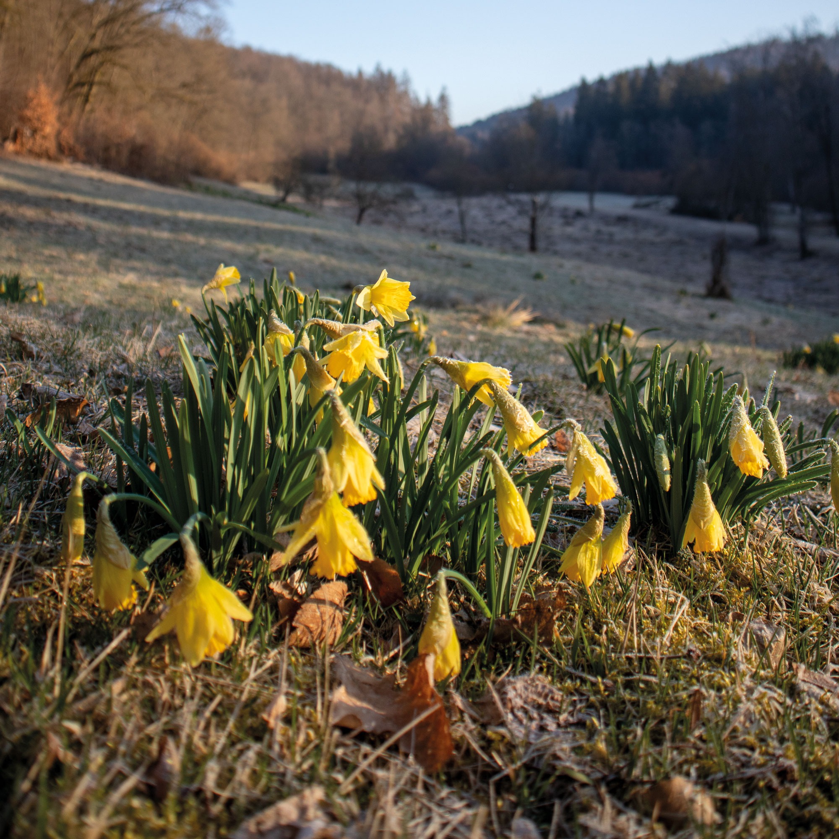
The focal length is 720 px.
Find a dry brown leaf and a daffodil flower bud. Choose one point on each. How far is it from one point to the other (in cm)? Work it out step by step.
Dry brown leaf: at (395, 708), depth: about 37.3 cm
Daffodil flower bud: at (441, 635), depth: about 36.5 cm
Offset across the image: about 4.7 cm
Depth offset = 37.3 - 36.5 = 0.8 cm
Distance = sqrt(offset across the image^2 + depth offset^2) = sqrt(4.7^2 + 0.8^2) = 4.8 cm
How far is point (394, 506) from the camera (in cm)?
44.7
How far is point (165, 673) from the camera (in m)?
0.361
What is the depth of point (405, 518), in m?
0.453
